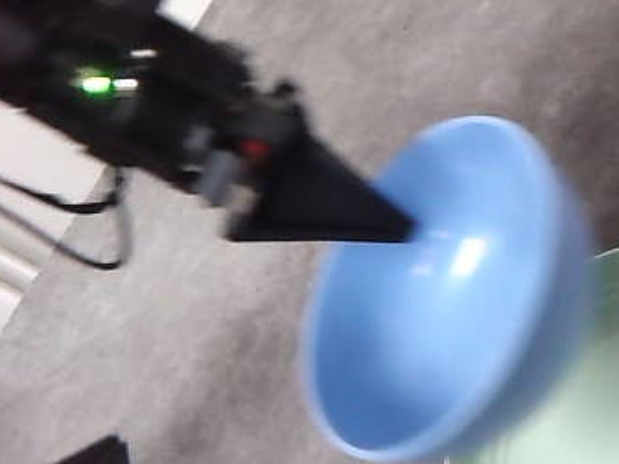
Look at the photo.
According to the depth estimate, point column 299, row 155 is 34 cm from the camera.
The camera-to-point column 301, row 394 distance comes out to 53 cm.
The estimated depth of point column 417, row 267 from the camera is 38 cm.
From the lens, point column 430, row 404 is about 35 cm away.
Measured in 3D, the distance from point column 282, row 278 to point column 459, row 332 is 26 cm.
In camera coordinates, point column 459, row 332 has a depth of 36 cm.
